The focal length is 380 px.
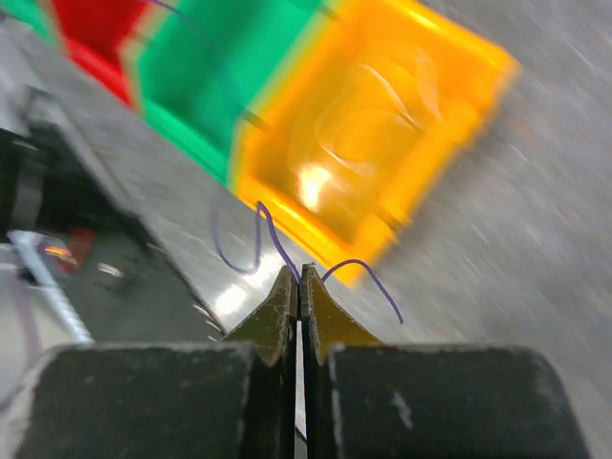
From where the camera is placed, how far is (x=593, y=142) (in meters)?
0.277

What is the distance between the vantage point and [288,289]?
4.52 inches

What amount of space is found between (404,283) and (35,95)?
44.5 cm

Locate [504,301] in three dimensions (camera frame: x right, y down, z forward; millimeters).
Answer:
(153, 55, 283)

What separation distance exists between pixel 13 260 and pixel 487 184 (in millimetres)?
477

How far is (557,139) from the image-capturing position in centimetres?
28.3

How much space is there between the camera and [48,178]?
0.323 m

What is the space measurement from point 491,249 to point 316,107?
0.584 feet

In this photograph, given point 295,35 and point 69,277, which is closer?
point 295,35

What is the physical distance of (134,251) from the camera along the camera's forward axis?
1.188 feet

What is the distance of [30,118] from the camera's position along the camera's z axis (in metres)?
0.416

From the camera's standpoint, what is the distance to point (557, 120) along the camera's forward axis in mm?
284

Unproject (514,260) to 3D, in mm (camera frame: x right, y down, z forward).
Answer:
(161, 23, 284)

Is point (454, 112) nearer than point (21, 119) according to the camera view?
Yes

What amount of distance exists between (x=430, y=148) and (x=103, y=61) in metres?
0.307

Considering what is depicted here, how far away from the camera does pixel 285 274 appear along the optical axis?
13.3 cm

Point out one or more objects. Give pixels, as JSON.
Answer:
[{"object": "thin purple cable", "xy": [273, 239]}]

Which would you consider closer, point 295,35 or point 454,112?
point 454,112
